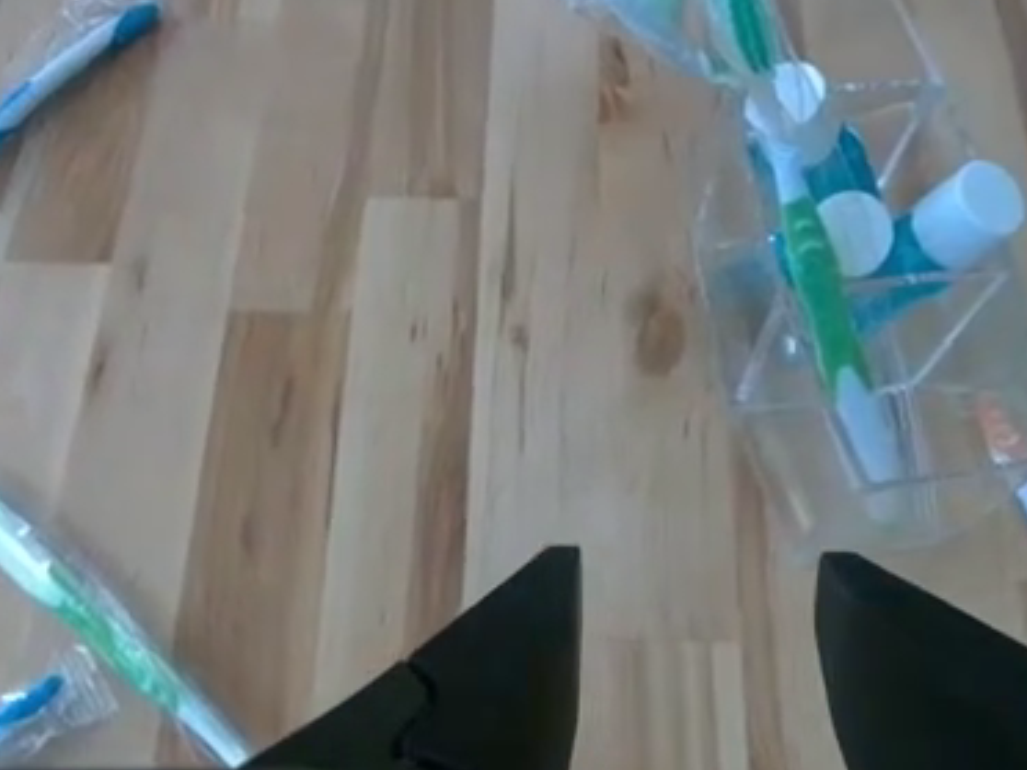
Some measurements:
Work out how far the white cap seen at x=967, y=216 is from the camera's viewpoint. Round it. Roughly 0.23 metres.
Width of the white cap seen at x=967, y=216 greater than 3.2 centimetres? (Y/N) N
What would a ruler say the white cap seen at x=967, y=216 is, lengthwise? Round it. I'd say 0.03 metres.
